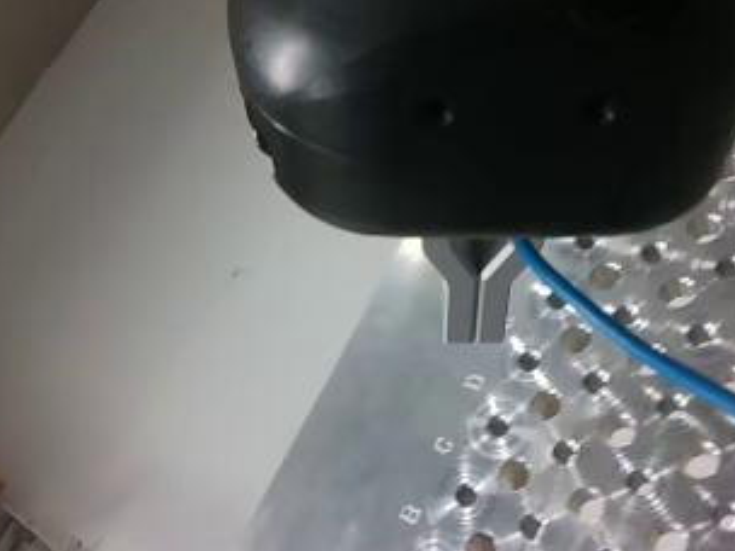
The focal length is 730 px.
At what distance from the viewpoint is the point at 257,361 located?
1186 millimetres

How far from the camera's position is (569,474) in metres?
0.176

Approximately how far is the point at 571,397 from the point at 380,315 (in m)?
0.070

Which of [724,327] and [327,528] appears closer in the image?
[724,327]

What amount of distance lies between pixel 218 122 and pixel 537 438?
58.72 inches

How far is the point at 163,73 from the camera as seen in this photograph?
182.0cm

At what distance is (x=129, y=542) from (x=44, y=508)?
0.703 ft

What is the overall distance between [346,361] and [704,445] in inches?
4.22

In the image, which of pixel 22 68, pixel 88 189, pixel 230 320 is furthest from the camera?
pixel 22 68

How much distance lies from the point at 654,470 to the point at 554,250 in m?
0.070

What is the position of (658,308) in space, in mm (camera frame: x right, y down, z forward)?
(76, 8, 186)

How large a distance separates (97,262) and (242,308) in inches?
17.75

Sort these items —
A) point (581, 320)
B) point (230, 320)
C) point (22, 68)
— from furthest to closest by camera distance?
point (22, 68) → point (230, 320) → point (581, 320)

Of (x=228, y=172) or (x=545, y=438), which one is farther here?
(x=228, y=172)

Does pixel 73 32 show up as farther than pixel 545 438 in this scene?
Yes

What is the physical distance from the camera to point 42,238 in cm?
170.5

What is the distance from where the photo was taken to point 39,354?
1.484 m

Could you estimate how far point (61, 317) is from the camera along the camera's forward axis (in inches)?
59.48

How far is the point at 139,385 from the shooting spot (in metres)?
1.297

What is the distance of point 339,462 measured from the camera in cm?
21.2

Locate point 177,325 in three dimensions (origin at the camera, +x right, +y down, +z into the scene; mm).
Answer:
(-335, 88, 1326)

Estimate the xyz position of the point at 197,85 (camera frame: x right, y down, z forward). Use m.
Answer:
(-0.382, -0.427, 1.709)

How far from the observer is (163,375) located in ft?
4.193
